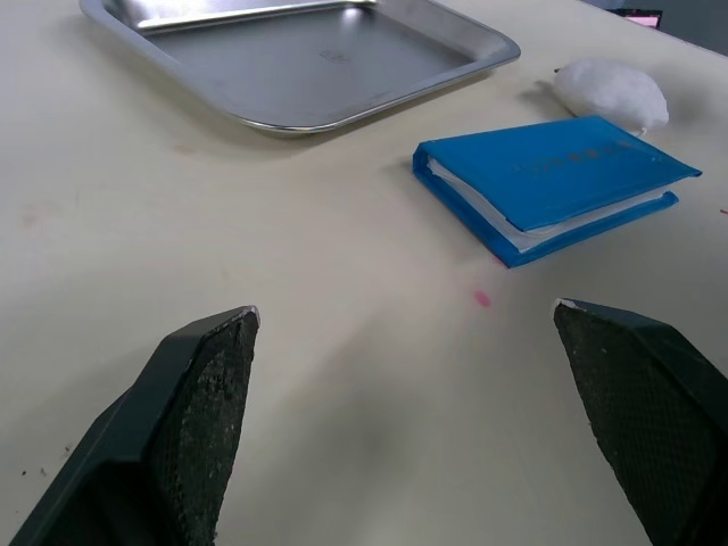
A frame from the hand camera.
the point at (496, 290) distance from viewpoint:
20.8 centimeters
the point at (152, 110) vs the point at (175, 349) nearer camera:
The point at (175, 349)
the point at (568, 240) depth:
24.0 centimeters
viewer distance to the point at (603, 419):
8.4 centimeters
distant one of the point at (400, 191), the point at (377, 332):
The point at (400, 191)
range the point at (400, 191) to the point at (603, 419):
18.0 centimeters
